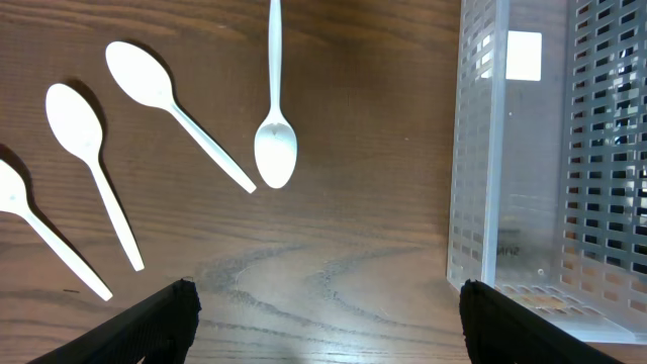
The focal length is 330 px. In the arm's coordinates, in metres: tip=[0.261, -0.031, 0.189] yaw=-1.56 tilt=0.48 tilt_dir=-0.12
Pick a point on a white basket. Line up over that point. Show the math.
White basket: pixel (549, 220)
Going straight down, the gripper lands at: (309, 224)
Gap right in the picture: about 0.226 m
Gap up in the picture: about 0.004 m
Picture right, in the arm's axes = (cos(yaw), sin(yaw)) = (cos(-1.56), sin(-1.56)) = (0.011, -1.000)
Picture up, in the arm's axes = (-sin(yaw), cos(yaw)) = (1.000, 0.011)
Move = gap right * picture right + gap up * picture up = 0.226 * (0.011, -1.000) + 0.004 * (1.000, 0.011) = (0.006, -0.226) m
New position = tip + move = (0.261, -0.031) + (0.006, -0.226) = (0.267, -0.257) m
Distance to move = sqrt(0.006^2 + (-0.226)^2) = 0.226 m
Lined up before moving (within 0.02 m)? 0.226 >= 0.02, so no
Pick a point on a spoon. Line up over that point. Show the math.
Spoon: pixel (140, 75)
Going straight down, the gripper lands at: (309, 224)
Gap right in the picture: about -0.149 m
Gap up in the picture: about 0.130 m
Picture right, in the arm's axes = (cos(yaw), sin(yaw)) = (cos(-1.56), sin(-1.56)) = (0.011, -1.000)
Picture up, in the arm's axes = (-sin(yaw), cos(yaw)) = (1.000, 0.011)
Move = gap right * picture right + gap up * picture up = -0.149 * (0.011, -1.000) + 0.130 * (1.000, 0.011) = (0.128, 0.150) m
New position = tip + move = (0.261, -0.031) + (0.128, 0.150) = (0.389, 0.119) m
Distance to move = sqrt(0.128^2 + 0.150^2) = 0.197 m
Lined up before moving (within 0.02 m)? 0.197 >= 0.02, so no
